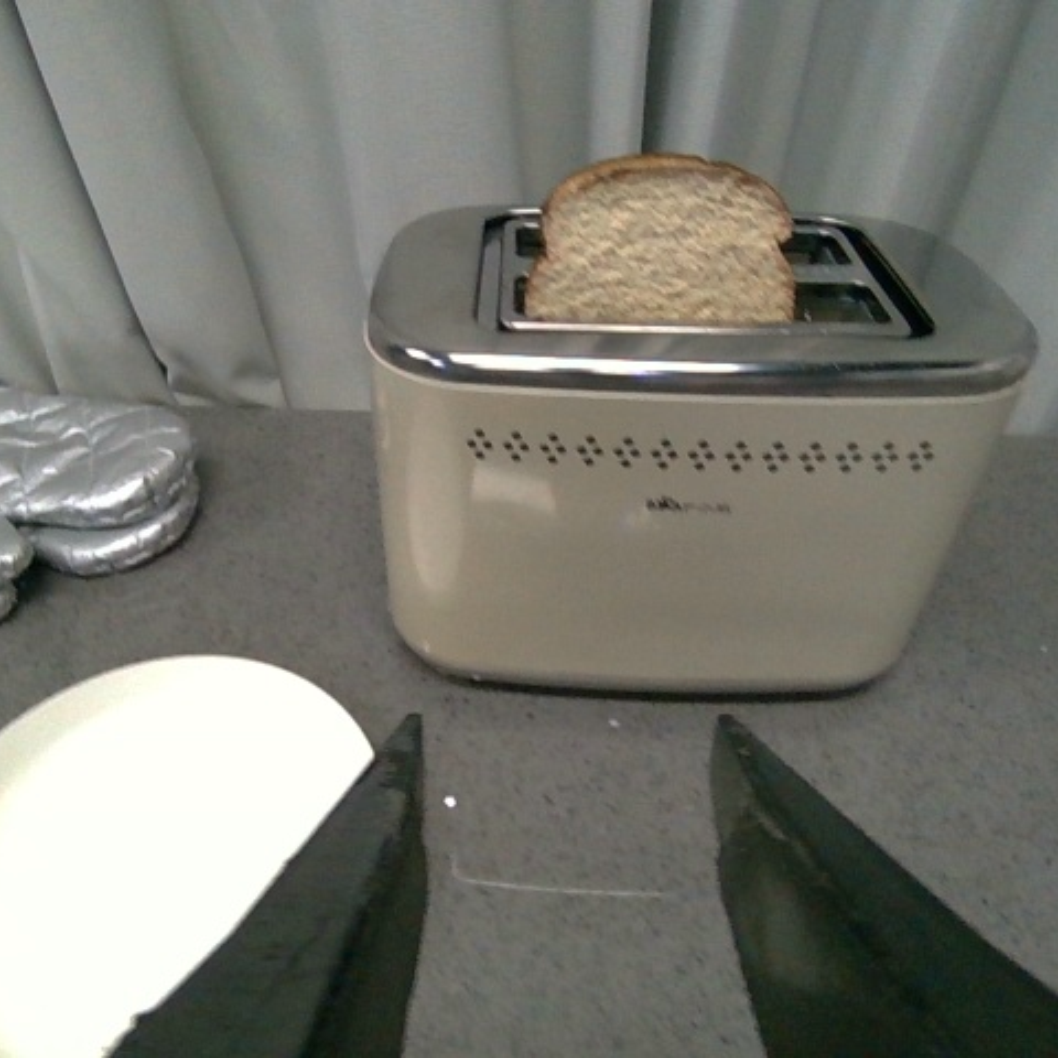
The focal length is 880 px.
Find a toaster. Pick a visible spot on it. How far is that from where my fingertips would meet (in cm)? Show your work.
Where the fingertips would meet: pixel (546, 736), depth ≈ 10.0 cm
Toaster: pixel (624, 508), depth ≈ 33.3 cm
Ahead = object depth − fingertip depth = 33.3 − 10.0 = 23.3 cm
Right of the fingertips ≈ 4.8 cm
Down from the fingertips ≈ -3.4 cm
Total distance = √(ahead² + right² + down²) = √(23.3² + 4.8² + (-3.4)²) = 24.0 cm
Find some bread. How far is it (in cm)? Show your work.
Location: (655, 236)
Opposite edges: (546, 237), (784, 241)
Apparent span = √((784 − 546)² + (241 − 237)²) = 238 px
True span ≈ 8.9 cm
Depth = focal length × true span ÷ apparent span = 880 × 8.9 ÷ 238 = 32.9 cm
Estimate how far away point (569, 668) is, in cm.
39.6
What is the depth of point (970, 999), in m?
0.06
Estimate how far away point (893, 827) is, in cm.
36.7
